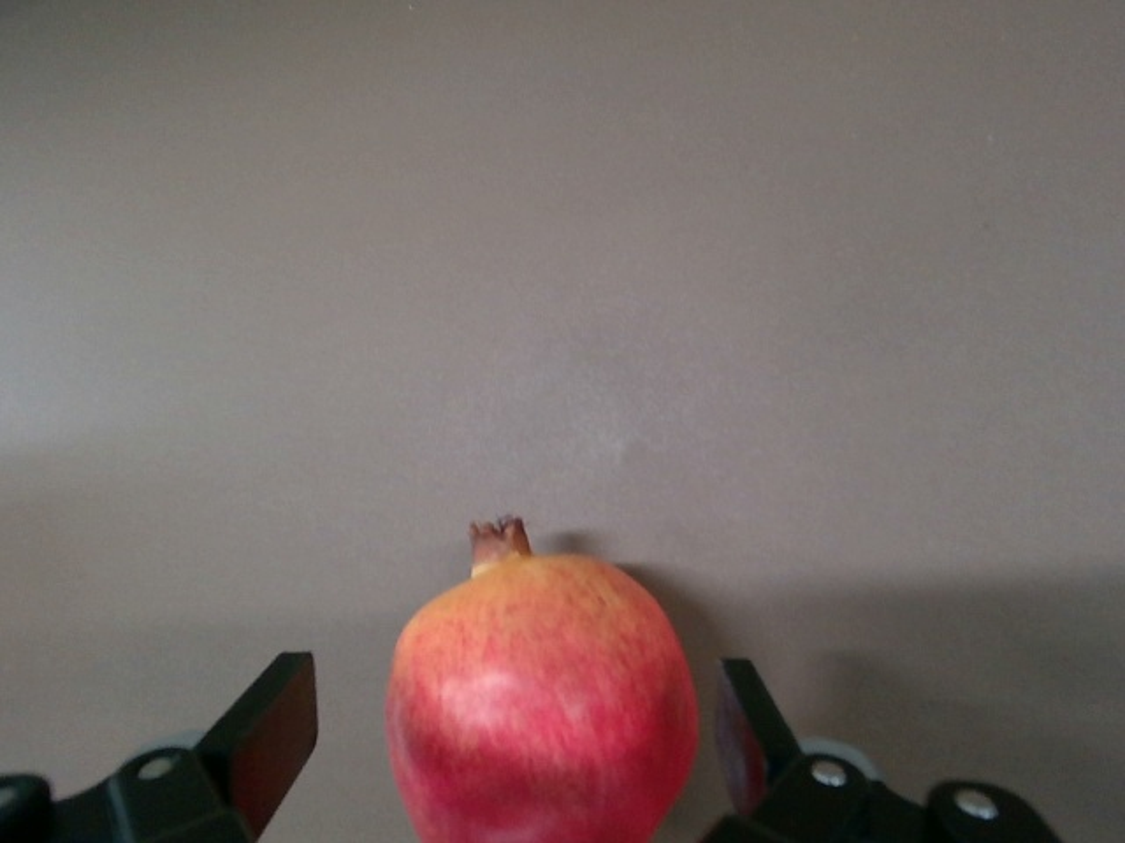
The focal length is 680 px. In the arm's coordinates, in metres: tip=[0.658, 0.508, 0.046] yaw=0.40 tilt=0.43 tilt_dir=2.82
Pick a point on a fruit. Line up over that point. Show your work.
Fruit: pixel (545, 710)
Spot straight below the gripper: (522, 671)
Offset right in the image ≈ 0.016 m
Offset up in the image ≈ -0.003 m
Image right, in the arm's axes = (cos(yaw), sin(yaw)) = (cos(0.40), sin(0.40)) = (0.921, 0.389)
Image up, in the arm's axes = (-sin(yaw), cos(yaw)) = (-0.389, 0.921)
Move = offset right × image right + offset up × image up = 0.016 × (0.921, 0.389) + (-0.003) × (-0.389, 0.921) = (0.016, 0.003) m
Goal = tip + move = (0.658, 0.508) + (0.016, 0.003) = (0.674, 0.511) m
Length of the move = √(0.016² + 0.003²) = 0.016 m
Already lined up (within 0.02 m)? 0.016 < 0.02, so yes
